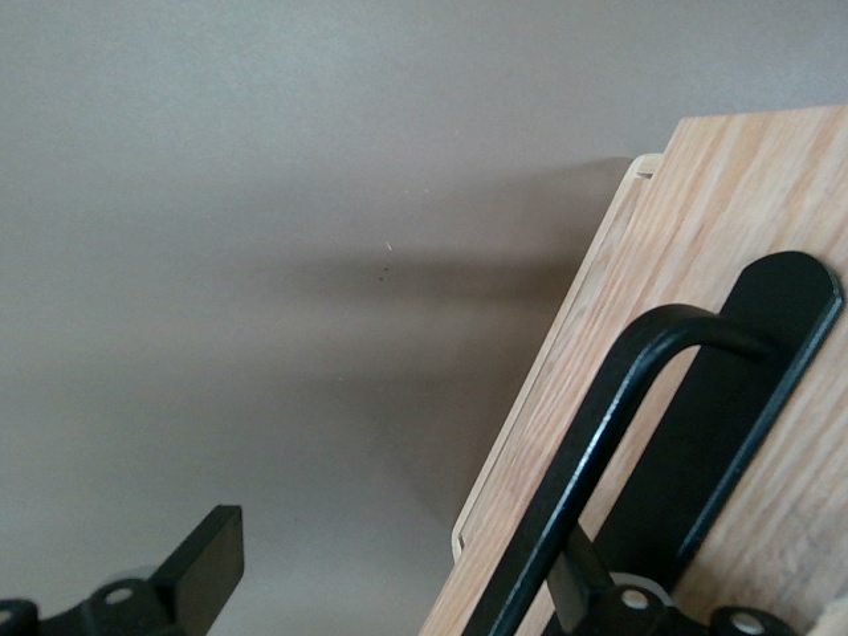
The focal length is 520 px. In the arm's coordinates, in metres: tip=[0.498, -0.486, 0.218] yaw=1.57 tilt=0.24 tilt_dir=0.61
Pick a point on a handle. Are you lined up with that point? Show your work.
Handle: pixel (622, 412)
Where the gripper would land: (364, 292)
Gap right in the image ≈ 0.051 m
Gap up in the image ≈ 0.047 m, ignoring height (the point only appears below the landing spot because of the viewpoint)
Image right, in the arm's axes = (cos(yaw), sin(yaw)) = (cos(1.57), sin(1.57)) = (0.001, 1.000)
Image up, in the arm's axes = (-sin(yaw), cos(yaw)) = (-1.000, 0.001)
Move = gap right * image right + gap up * image up = 0.051 * (0.001, 1.000) + 0.047 * (-1.000, 0.001) = (-0.047, 0.051) m
Target = tip + move = (0.498, -0.486) + (-0.047, 0.051) = (0.451, -0.435) m
Length of the move = sqrt((-0.047)^2 + 0.051^2) = 0.069 m
Lined up (within 0.02 m)? 0.069 >= 0.02, so no
